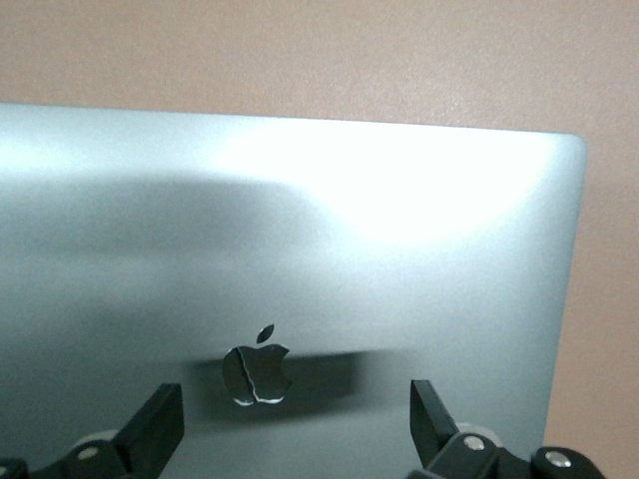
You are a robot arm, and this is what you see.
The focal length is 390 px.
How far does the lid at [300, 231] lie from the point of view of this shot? 16.6cm.
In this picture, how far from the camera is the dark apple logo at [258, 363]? 17.3cm.
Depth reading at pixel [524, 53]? 17.3cm.
